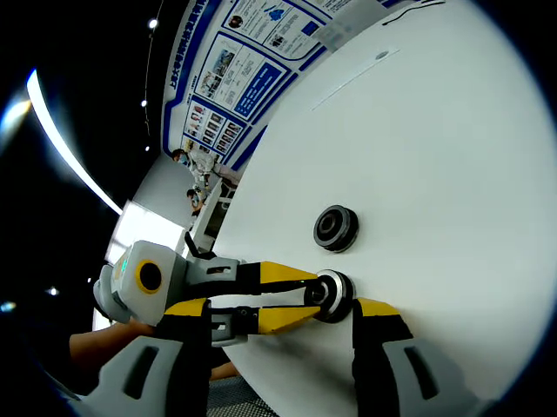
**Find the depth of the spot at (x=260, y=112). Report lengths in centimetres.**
Approximately 233.2 centimetres.

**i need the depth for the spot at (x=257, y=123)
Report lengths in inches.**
Approximately 99.8 inches.

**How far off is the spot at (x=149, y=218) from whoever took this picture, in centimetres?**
Approximately 332.1 centimetres.

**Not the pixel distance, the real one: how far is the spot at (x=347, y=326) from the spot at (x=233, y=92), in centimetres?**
Approximately 273.3 centimetres.

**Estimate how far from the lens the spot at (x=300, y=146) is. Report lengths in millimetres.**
Approximately 369 millimetres.

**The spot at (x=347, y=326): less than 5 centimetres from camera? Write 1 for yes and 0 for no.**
0

